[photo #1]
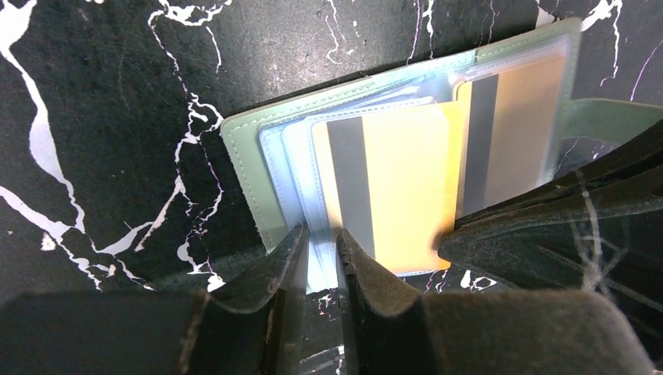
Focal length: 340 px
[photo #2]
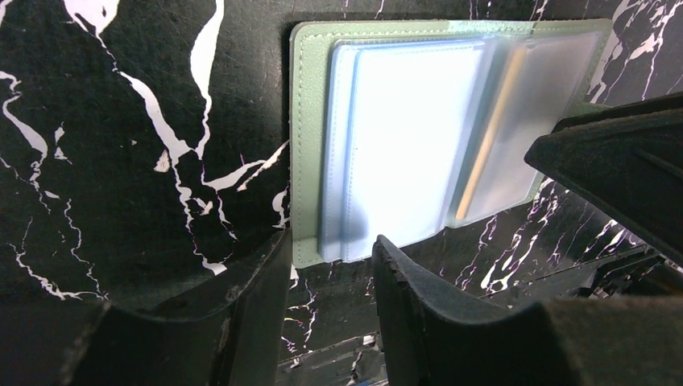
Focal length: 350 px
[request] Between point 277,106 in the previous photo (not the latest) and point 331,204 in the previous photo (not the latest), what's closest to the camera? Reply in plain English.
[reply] Of point 331,204 in the previous photo (not the latest) and point 277,106 in the previous photo (not the latest), the one nearer the lens is point 277,106 in the previous photo (not the latest).
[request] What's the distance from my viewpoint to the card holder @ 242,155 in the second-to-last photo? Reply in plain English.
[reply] From where the picture was taken, the card holder @ 242,155 in the second-to-last photo is about 124 mm away.
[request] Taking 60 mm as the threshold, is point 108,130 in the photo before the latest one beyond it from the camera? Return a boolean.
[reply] True
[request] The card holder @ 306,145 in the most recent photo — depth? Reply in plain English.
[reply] The camera sees the card holder @ 306,145 in the most recent photo at a depth of 128 mm.
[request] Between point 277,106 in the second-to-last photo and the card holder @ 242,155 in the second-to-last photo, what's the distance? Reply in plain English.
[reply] Measured point to point, point 277,106 in the second-to-last photo and the card holder @ 242,155 in the second-to-last photo are 22 mm apart.
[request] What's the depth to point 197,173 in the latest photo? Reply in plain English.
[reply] The distance between the lens and point 197,173 in the latest photo is 118 mm.
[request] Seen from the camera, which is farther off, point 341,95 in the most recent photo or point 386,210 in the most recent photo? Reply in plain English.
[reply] Comparing how far point 341,95 in the most recent photo and point 386,210 in the most recent photo are from the camera, the farther is point 386,210 in the most recent photo.
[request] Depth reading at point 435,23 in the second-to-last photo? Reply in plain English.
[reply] Point 435,23 in the second-to-last photo has a depth from the camera of 125 mm.
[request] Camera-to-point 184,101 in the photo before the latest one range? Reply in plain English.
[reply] Point 184,101 in the photo before the latest one sits 108 mm from the camera.
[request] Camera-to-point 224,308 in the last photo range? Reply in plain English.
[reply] Relative to the camera, point 224,308 in the last photo sits at a depth of 69 mm.
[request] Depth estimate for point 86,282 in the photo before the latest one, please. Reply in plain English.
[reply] The camera is separated from point 86,282 in the photo before the latest one by 129 mm.
